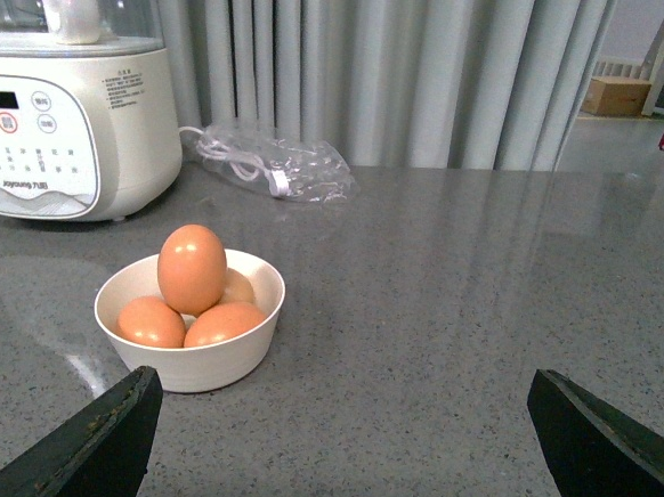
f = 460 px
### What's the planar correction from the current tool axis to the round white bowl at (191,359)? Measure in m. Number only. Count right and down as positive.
(-0.068, 0.093)

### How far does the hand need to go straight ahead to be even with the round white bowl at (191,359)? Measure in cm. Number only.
11.7

